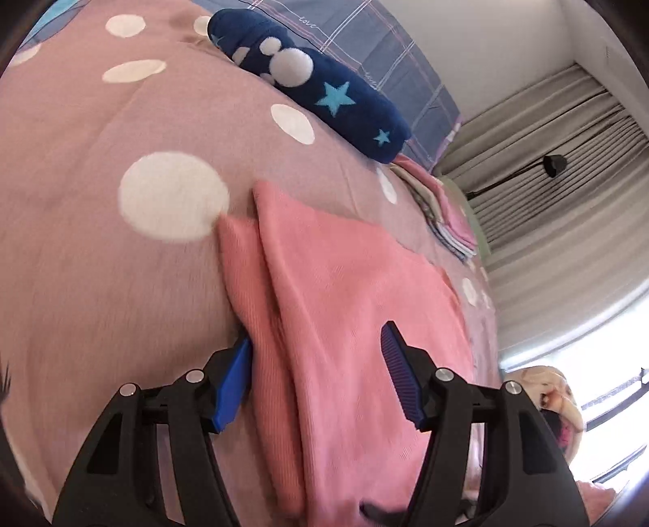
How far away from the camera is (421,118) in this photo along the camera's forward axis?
104.6cm

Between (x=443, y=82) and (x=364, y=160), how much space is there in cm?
130.6

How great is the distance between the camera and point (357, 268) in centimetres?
19.2

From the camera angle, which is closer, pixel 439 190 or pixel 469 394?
pixel 469 394

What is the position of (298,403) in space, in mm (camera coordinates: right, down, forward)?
(-10, 60, 94)

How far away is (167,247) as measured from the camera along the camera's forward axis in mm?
105

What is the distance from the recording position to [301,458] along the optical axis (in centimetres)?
8.5

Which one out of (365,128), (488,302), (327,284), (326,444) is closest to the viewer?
(326,444)

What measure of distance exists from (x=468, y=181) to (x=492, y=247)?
47.0 cm

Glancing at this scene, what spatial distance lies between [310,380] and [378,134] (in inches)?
13.97

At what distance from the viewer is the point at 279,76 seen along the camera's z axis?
27.7 centimetres

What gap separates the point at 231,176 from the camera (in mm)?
157

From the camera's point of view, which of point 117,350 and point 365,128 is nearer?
point 117,350

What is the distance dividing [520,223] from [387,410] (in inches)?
58.02

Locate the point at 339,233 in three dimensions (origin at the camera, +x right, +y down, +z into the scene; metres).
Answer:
(0.014, -0.024, 0.198)

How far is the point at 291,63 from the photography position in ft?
0.841

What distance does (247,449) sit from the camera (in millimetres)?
86

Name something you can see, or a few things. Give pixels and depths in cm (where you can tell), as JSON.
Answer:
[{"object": "grey-blue checked sheet", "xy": [385, 49]}, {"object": "folded salmon-pink knit garment", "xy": [357, 300], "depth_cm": 17.1}]
